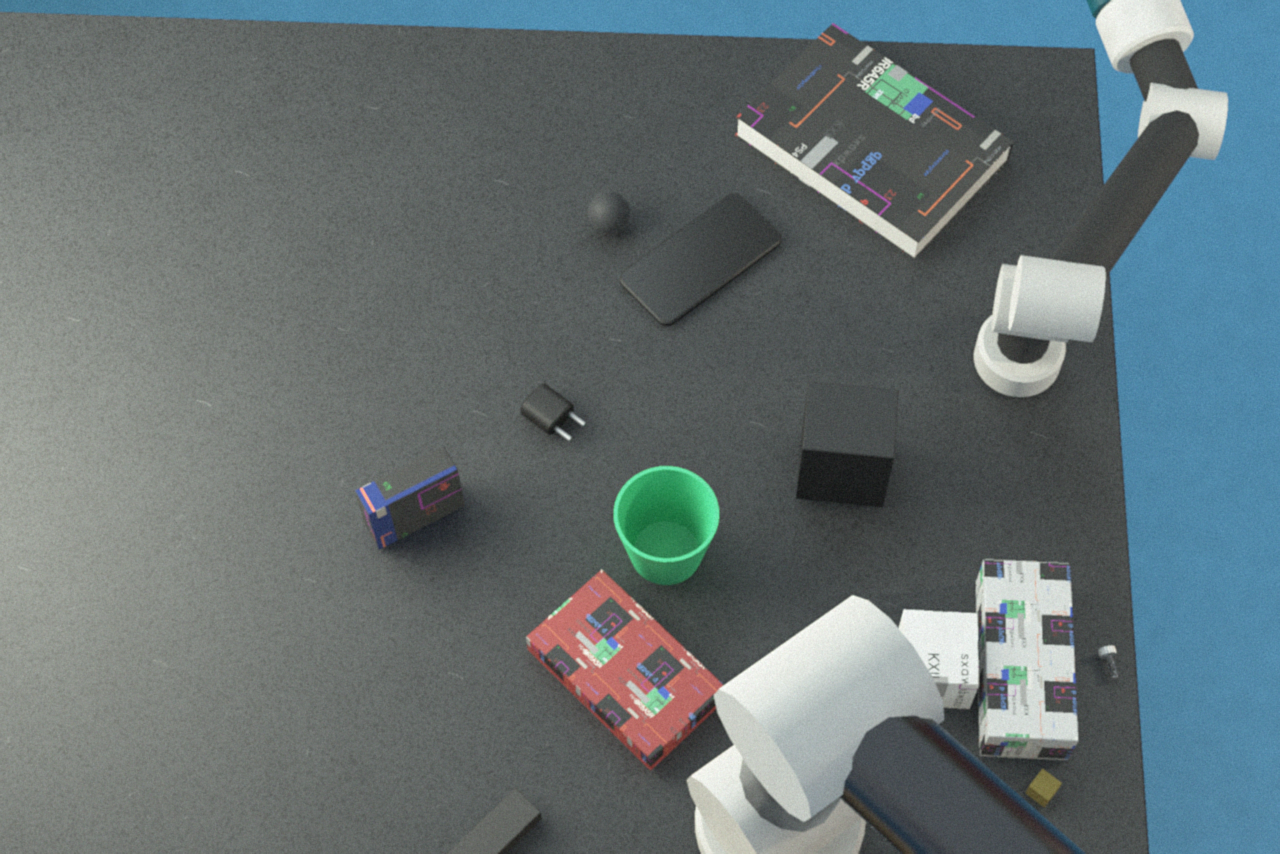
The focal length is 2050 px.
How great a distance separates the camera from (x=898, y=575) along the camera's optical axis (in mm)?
1762

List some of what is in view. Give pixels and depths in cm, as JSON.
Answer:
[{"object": "phone", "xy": [700, 259], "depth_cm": 190.1}]

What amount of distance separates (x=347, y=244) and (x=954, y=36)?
4.097ft

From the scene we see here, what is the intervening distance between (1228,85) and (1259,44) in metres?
0.088

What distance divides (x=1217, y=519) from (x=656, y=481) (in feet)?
3.475

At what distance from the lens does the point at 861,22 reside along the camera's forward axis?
2887 mm

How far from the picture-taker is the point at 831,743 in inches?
51.12

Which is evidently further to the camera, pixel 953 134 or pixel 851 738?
pixel 953 134

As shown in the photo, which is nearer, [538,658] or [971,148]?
[538,658]

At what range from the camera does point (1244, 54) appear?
2.856 m

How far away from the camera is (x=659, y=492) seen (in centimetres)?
174.8

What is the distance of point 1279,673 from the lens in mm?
2435

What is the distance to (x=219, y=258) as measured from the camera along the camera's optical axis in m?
1.915

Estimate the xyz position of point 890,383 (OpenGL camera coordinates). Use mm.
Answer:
(226, 39, -1849)

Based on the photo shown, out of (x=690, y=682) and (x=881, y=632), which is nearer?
(x=881, y=632)

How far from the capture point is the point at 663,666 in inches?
66.68

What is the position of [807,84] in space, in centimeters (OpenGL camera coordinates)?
(16.0, 32.8, -196.6)

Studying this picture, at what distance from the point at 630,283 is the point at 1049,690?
53.6 centimetres
